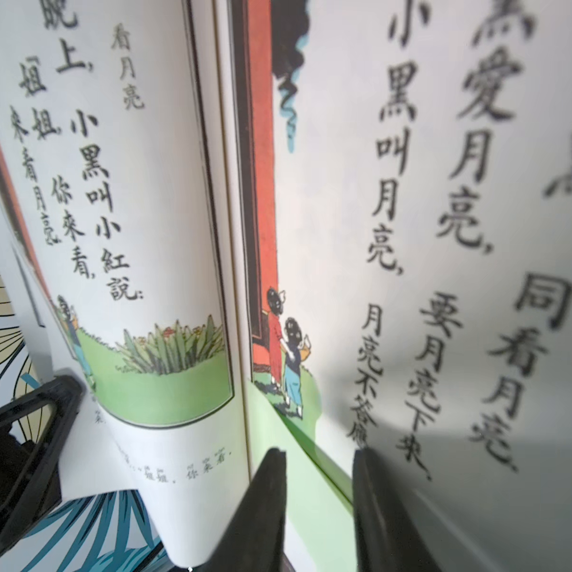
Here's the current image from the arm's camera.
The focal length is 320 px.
Operator: The book near (413, 231) would vanish from the frame earliest under a pan in which direction, left or right?
Robot: left
Operator: Which side of the book near (413, 231), right or left in the camera view, faces away from the page near (509, 209)?
Robot: left
Operator: To bring the page near (509, 209) to the middle of the view, should the image content be dragged right or left?
Robot: left
